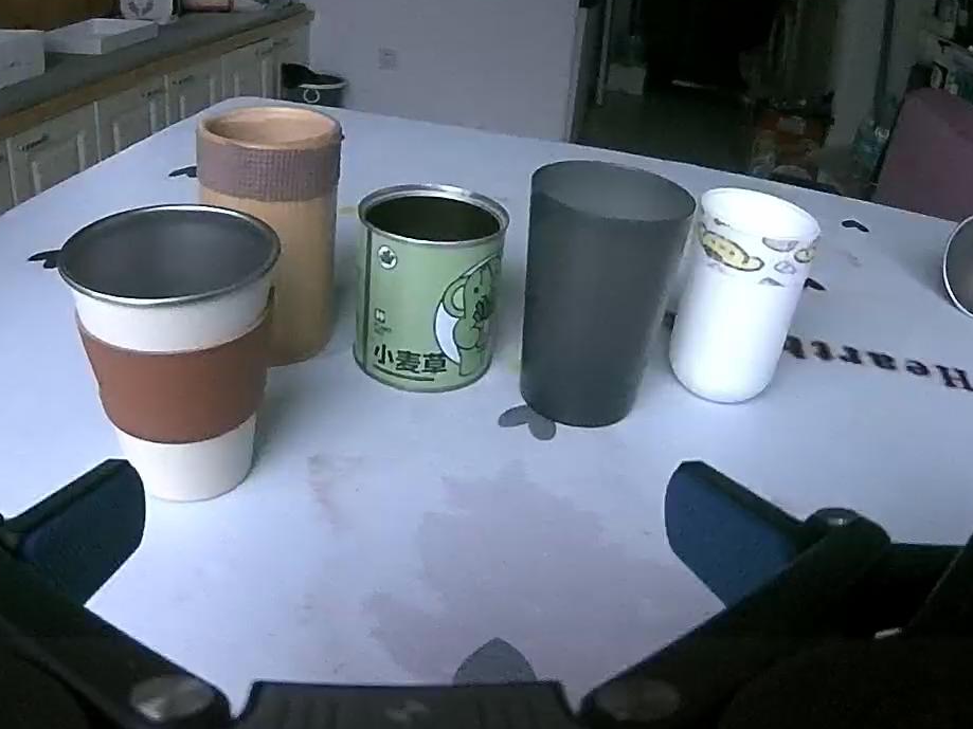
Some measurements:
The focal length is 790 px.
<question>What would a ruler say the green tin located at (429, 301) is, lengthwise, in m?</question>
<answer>0.110 meters.</answer>
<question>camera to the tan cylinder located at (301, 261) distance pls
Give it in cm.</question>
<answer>38.4 centimeters.</answer>
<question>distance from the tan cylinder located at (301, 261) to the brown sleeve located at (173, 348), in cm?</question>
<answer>12.6 centimeters.</answer>
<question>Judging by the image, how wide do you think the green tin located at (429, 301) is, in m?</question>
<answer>0.069 meters.</answer>
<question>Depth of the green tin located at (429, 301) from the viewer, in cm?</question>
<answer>37.1 centimeters.</answer>
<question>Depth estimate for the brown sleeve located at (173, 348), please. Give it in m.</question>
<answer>0.267 meters.</answer>
